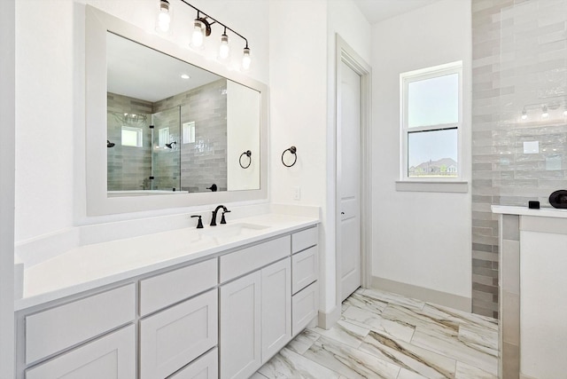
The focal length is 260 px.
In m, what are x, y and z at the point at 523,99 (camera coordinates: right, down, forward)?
(1.88, -0.70, 2.06)

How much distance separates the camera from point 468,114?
2.41 meters

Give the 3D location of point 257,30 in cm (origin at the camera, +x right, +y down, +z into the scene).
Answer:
(-23, -142, 234)

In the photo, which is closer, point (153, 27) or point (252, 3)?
point (153, 27)

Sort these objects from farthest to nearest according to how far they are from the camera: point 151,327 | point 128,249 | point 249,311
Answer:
1. point 249,311
2. point 128,249
3. point 151,327

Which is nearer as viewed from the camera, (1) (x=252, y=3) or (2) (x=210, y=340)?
(2) (x=210, y=340)

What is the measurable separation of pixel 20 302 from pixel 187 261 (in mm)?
536

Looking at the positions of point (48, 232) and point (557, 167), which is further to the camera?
point (557, 167)

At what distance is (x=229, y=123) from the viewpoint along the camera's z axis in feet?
7.12

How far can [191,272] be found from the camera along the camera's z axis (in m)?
1.19

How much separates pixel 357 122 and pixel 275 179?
1.21m

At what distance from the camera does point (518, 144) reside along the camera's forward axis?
6.76ft

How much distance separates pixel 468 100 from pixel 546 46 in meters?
0.58

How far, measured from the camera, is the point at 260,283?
1.57 metres

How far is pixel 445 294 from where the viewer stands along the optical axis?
256cm

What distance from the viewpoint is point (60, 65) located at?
1222mm

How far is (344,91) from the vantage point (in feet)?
8.68

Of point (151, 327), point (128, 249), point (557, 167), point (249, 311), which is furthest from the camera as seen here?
point (557, 167)

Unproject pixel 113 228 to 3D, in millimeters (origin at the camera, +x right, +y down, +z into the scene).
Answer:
(-913, 210, 1411)

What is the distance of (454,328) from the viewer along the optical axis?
218 centimetres

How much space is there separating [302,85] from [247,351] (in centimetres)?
200

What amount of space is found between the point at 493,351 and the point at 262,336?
169 cm

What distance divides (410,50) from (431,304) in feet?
8.52
